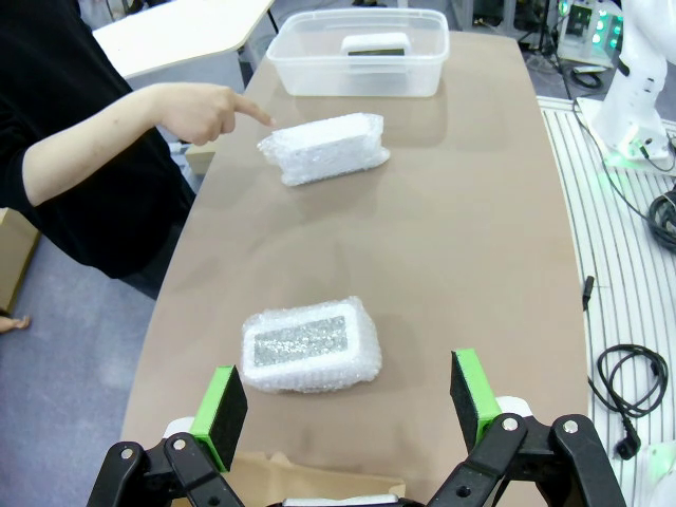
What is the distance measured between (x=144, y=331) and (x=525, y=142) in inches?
64.88

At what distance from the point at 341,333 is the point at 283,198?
10.67 inches

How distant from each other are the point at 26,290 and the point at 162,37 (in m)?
1.84

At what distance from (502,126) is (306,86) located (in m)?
0.36

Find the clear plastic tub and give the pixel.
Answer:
(297, 63)

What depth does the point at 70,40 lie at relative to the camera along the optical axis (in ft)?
1.35

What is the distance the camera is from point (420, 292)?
19.01 inches

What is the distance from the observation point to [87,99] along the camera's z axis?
1.559ft

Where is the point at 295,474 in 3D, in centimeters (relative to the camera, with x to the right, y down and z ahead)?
(-5.3, 24.6, 39.1)

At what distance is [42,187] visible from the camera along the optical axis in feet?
1.35

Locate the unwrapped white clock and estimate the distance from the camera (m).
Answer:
(375,44), 0.652 m

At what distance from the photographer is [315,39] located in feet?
2.44

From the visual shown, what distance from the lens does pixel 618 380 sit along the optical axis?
1.616 ft

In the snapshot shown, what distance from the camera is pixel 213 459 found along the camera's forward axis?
4.29 inches

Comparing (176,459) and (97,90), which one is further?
(97,90)

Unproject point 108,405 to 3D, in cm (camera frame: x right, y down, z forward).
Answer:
(-104.7, 65.1, 141.4)

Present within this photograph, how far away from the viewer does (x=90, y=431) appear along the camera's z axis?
53.41 inches

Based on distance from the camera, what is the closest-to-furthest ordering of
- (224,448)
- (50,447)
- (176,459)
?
(176,459), (224,448), (50,447)
